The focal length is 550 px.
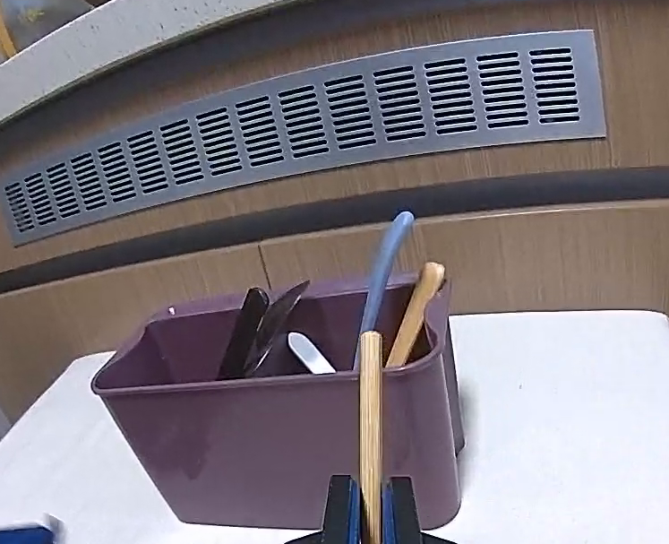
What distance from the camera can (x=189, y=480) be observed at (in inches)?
11.17

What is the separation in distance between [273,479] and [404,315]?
4.30 inches

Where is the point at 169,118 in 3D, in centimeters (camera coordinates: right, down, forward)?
(-13.9, -13.2, 44.2)

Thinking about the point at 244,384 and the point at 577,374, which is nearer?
the point at 244,384

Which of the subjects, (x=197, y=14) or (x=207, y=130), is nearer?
(x=197, y=14)

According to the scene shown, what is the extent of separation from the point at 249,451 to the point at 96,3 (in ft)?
2.183

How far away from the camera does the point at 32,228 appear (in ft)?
1.752

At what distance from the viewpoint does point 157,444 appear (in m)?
0.276

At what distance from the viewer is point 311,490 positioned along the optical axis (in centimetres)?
26.3

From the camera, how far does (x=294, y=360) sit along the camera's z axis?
0.976 ft

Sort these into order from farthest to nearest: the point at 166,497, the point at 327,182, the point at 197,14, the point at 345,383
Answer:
the point at 327,182 → the point at 197,14 → the point at 166,497 → the point at 345,383

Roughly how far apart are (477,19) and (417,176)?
127 millimetres

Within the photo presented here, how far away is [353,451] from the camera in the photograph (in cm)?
24.3

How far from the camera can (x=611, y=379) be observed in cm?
32.7

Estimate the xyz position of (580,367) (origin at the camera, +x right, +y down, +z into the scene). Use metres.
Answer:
(0.168, 0.062, 0.346)

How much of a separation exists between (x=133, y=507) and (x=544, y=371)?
0.972ft

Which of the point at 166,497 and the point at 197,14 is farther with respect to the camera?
the point at 197,14

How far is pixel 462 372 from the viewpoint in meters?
0.379

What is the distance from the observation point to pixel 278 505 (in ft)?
0.897

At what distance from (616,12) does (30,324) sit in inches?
26.38

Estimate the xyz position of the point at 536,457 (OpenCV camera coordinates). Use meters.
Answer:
(0.115, 0.103, 0.285)

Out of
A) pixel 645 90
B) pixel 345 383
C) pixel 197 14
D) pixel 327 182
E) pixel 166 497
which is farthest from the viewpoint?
pixel 327 182

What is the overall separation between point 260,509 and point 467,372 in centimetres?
17.7
